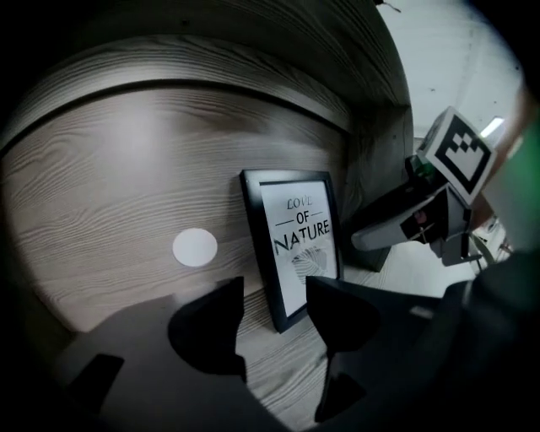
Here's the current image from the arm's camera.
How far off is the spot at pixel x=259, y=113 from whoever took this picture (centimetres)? 12.2 centimetres
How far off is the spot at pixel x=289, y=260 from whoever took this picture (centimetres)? 15.9 centimetres
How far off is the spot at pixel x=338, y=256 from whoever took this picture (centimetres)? 21.1 centimetres
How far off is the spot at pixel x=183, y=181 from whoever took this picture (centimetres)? 10.3 centimetres
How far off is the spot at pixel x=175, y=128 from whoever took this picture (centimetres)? 8.5 centimetres
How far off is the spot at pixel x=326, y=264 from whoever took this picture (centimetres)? 19.4 centimetres
